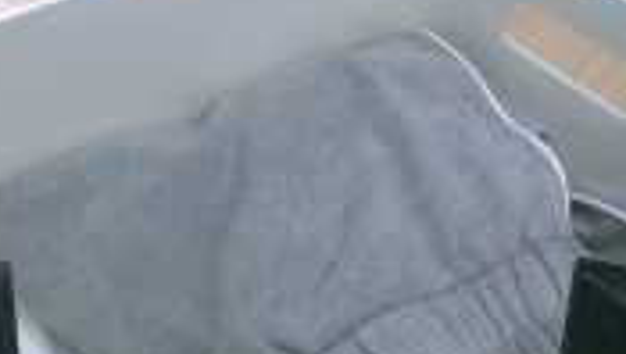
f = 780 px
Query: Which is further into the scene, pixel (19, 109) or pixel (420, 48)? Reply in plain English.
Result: That's pixel (420, 48).
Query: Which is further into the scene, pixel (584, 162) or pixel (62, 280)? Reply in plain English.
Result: That's pixel (584, 162).
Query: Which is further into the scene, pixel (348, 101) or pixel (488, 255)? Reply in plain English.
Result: That's pixel (348, 101).
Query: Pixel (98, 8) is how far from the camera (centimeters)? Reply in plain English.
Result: Around 27.1 centimeters.
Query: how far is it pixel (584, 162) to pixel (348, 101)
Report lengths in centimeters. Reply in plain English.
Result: They're about 11.1 centimeters apart.
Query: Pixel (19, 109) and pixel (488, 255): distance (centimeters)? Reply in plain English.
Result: The distance is about 17.1 centimeters.
